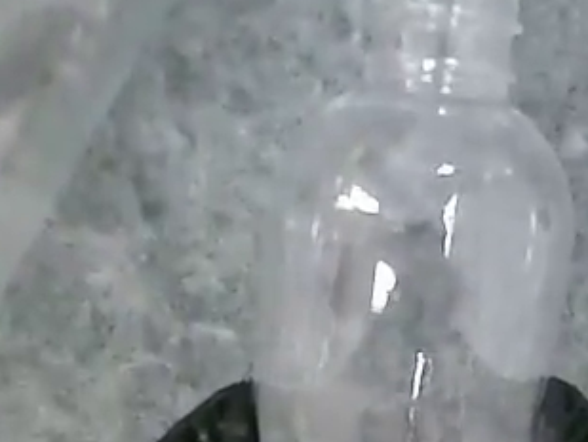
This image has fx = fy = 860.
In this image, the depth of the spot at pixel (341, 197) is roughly 0.124 m.
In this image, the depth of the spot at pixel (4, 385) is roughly 0.140 m.
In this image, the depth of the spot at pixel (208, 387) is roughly 0.139 m.
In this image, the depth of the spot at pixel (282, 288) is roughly 0.128 m.
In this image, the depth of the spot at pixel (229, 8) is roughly 0.125 m.
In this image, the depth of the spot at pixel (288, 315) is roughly 0.129 m.
